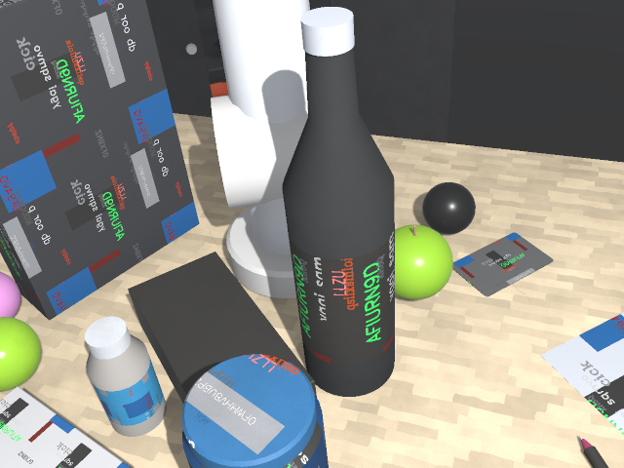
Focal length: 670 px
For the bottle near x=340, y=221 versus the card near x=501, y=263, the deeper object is the card.
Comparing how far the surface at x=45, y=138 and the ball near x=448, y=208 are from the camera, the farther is the ball near x=448, y=208.
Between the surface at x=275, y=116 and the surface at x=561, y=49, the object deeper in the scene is the surface at x=561, y=49.
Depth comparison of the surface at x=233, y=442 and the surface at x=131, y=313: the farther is the surface at x=131, y=313.
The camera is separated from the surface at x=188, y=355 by 52.2 cm.
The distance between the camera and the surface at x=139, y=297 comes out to 57.7 cm.
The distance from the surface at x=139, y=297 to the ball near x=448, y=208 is 30.3 cm.
